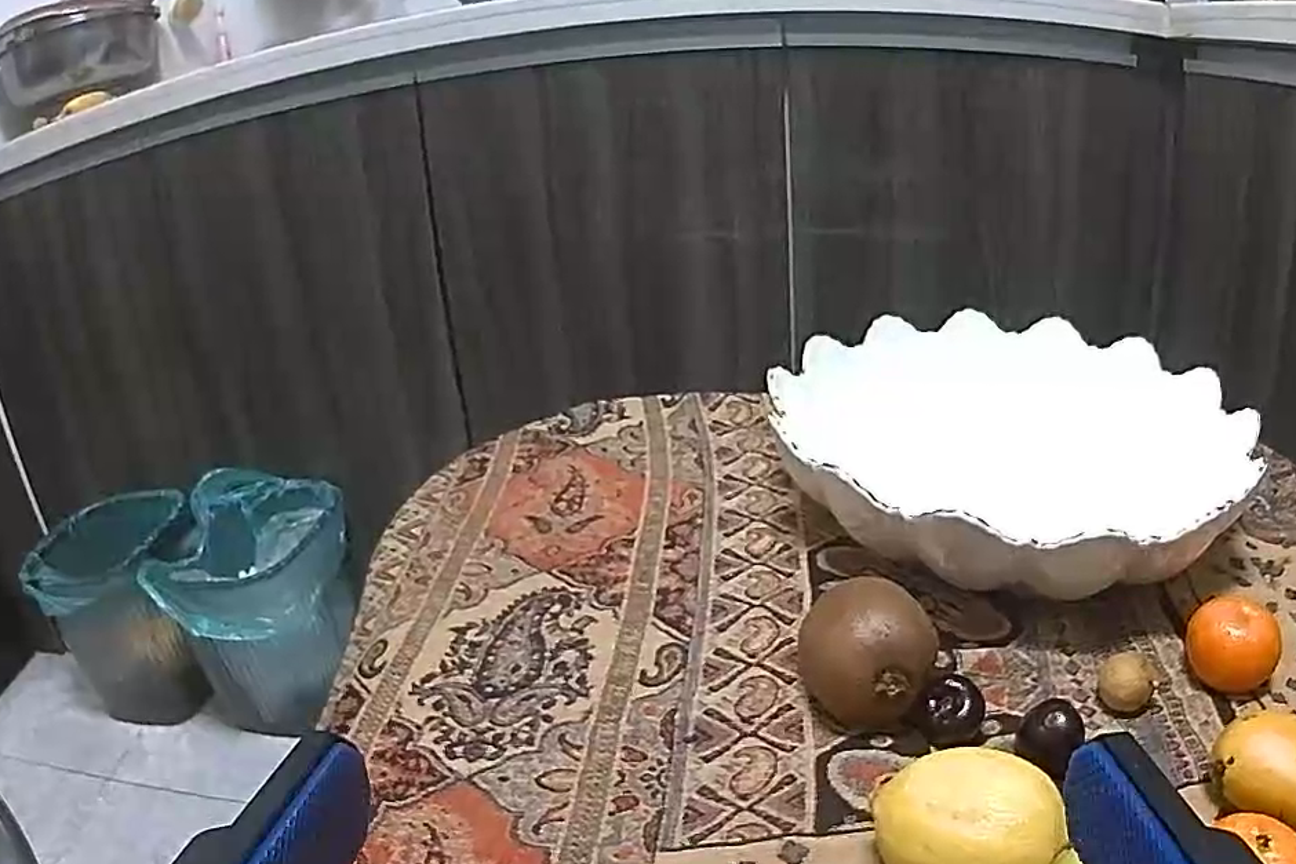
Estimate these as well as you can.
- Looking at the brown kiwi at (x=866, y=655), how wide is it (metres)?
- 0.056 m
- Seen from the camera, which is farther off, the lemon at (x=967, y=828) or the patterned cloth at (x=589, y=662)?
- the patterned cloth
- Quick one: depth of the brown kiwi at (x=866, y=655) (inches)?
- 12.4 in
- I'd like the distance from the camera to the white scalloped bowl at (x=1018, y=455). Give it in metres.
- 0.514 m
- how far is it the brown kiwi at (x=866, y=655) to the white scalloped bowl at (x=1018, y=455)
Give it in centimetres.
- 25.4 cm
